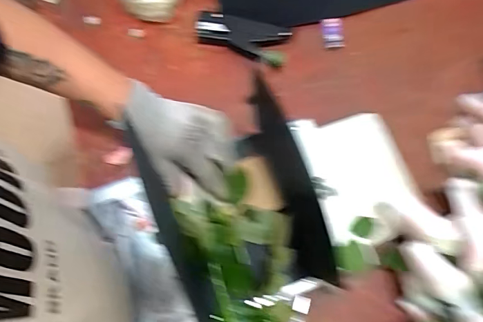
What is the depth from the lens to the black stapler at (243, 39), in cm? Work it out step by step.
Edges: (198, 14), (285, 43)
Real size across the line of sight ≈ 14.4 cm
Apparent size = sqrt((285 - 198)^2 + (43 - 14)^2) = 92 px
Focal length ≈ 400 px
Distance = focal length * real size / apparent size = 400 * 14.4 / 92 = 62.6 cm
